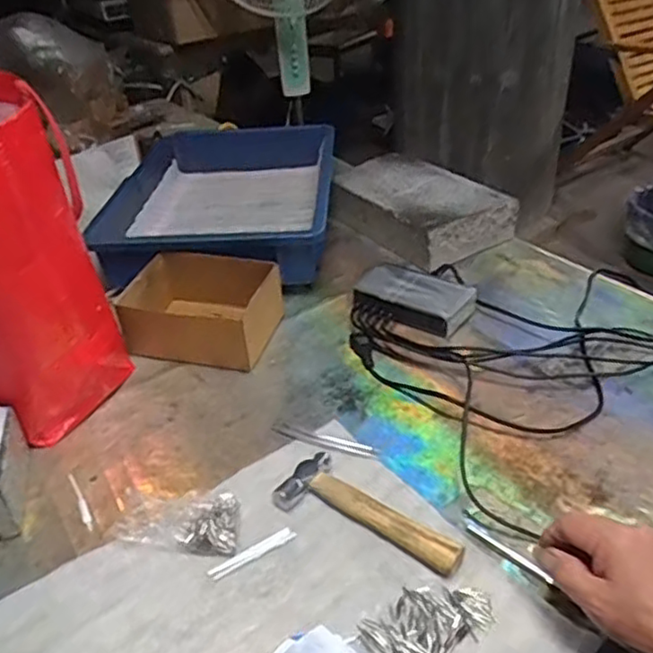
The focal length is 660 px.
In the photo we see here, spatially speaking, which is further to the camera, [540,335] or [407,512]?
[540,335]

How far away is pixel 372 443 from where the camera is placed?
599 mm

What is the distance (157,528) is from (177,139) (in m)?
0.709

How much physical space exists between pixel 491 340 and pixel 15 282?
0.468 m

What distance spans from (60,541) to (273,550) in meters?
0.177

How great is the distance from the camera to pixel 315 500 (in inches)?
21.73

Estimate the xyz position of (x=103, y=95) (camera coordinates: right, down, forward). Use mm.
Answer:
(-434, -450, 1291)

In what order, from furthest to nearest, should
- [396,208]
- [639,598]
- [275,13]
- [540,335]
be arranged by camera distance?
[275,13], [396,208], [540,335], [639,598]

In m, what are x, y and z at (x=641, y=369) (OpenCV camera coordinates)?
(0.301, 0.041, 0.632)

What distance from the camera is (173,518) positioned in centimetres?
52.4

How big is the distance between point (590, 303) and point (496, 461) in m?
0.262

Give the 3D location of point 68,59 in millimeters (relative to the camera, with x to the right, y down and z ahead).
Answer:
(-474, -490, 1217)

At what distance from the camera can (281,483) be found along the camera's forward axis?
0.557 metres

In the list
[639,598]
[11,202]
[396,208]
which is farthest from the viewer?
[396,208]

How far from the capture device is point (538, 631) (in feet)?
1.467

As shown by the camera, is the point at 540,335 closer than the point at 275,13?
Yes

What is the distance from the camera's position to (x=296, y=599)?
484mm

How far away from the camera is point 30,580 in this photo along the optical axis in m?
0.509

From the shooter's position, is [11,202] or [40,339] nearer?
[11,202]

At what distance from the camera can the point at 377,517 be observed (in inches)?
20.53

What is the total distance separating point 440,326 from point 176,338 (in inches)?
11.07

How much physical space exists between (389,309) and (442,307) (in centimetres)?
5.8

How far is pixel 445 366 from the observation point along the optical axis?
67.2 cm
